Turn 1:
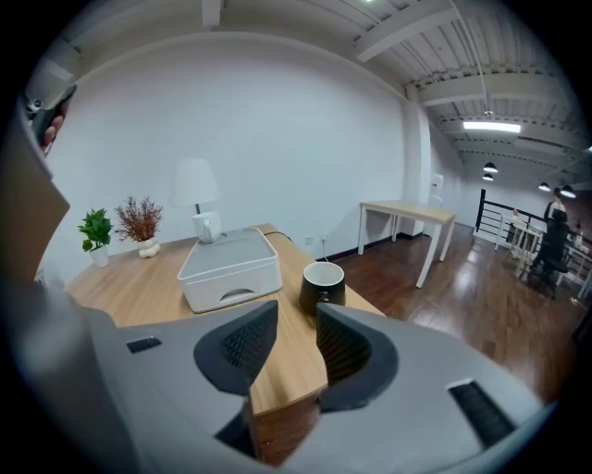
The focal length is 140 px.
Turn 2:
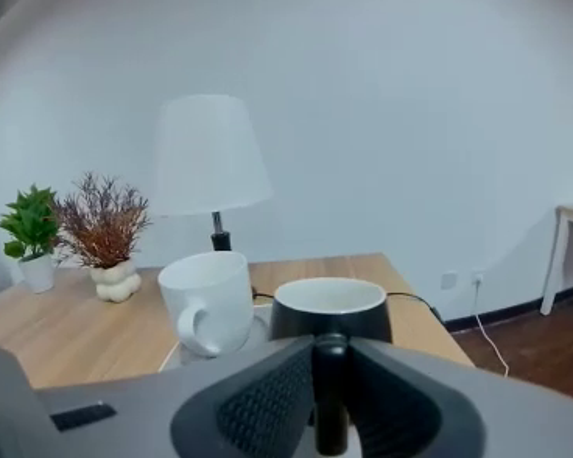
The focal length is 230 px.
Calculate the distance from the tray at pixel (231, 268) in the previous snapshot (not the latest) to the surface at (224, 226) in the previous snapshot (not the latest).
1061 mm

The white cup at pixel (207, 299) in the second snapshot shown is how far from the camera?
174 mm

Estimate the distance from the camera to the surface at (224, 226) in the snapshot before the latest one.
1152 mm

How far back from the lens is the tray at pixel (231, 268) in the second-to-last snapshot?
236 mm

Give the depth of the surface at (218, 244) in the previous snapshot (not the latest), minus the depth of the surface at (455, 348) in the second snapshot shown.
107 mm

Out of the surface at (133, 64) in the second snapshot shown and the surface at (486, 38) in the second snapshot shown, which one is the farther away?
the surface at (133, 64) in the second snapshot shown

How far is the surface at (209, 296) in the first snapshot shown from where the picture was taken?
228 mm

